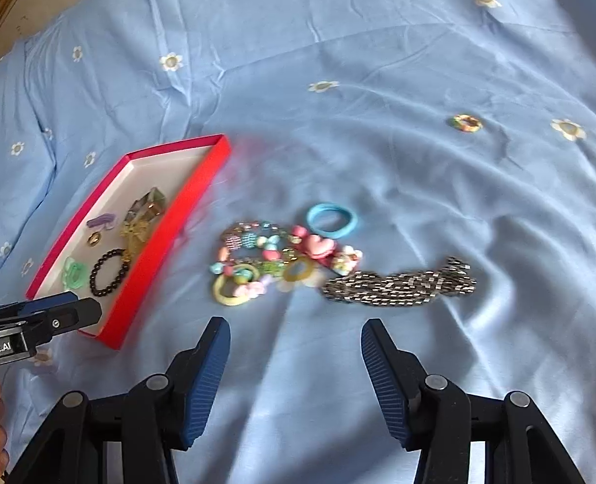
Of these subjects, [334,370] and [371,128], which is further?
[371,128]

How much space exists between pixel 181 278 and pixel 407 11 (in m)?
0.504

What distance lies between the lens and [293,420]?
0.457ft

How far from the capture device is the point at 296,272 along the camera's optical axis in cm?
21.8

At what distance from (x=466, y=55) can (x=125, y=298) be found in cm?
52.1

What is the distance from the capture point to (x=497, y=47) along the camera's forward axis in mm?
312

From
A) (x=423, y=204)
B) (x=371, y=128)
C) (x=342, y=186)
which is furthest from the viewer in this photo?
(x=371, y=128)

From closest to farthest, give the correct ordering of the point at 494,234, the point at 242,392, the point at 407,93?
the point at 242,392, the point at 494,234, the point at 407,93

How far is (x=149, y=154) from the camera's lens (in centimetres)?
41.8

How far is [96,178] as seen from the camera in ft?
1.717

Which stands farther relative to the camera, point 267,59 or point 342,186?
point 267,59

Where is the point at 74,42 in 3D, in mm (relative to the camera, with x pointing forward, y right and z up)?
(478, -562, 510)

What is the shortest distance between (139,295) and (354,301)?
0.187m

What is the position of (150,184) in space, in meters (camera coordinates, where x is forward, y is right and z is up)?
(0.388, -0.208, 0.083)

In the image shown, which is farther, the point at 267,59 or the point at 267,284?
the point at 267,59

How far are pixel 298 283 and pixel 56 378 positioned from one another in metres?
0.269

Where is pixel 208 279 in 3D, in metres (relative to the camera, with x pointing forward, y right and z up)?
(0.236, -0.072, -0.030)

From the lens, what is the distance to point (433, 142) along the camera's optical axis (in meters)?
0.240

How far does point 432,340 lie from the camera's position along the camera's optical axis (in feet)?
0.488

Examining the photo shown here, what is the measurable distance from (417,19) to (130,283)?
1.741 feet

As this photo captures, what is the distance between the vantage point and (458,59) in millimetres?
334

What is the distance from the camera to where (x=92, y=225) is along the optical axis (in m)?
0.337

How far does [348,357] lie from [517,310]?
0.338ft
